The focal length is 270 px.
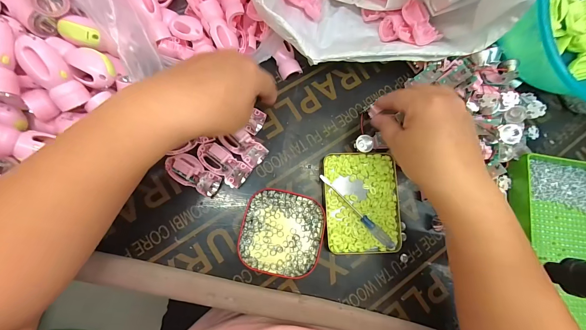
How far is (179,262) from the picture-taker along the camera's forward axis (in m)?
0.322

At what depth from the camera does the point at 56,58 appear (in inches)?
10.03

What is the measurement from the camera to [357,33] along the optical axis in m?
0.397

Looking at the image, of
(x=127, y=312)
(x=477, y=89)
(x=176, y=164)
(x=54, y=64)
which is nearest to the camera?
(x=54, y=64)

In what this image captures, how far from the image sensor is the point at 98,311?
0.864 metres

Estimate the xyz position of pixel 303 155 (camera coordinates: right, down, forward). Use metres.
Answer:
(0.014, -0.013, 0.362)

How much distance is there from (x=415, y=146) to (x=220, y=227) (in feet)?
0.789

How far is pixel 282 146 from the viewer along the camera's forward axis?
0.360 metres

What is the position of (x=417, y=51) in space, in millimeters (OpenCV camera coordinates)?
(163, -148, 352)

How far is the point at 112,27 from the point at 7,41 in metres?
0.084

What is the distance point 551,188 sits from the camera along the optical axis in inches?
14.61

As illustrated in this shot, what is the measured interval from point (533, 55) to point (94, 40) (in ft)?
1.726

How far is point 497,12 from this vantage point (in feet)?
0.996

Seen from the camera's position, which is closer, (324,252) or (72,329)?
(324,252)

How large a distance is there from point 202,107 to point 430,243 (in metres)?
0.327

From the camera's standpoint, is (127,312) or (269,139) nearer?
(269,139)

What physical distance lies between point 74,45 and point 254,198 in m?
0.250

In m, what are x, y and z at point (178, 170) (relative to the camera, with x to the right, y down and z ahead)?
(-0.134, 0.007, 0.317)

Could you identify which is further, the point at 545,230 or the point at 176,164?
the point at 545,230

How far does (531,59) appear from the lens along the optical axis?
1.182ft

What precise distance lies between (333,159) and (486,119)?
0.652ft

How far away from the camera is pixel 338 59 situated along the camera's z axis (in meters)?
0.351

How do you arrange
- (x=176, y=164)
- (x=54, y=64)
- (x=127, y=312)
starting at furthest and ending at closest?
(x=127, y=312) > (x=176, y=164) > (x=54, y=64)
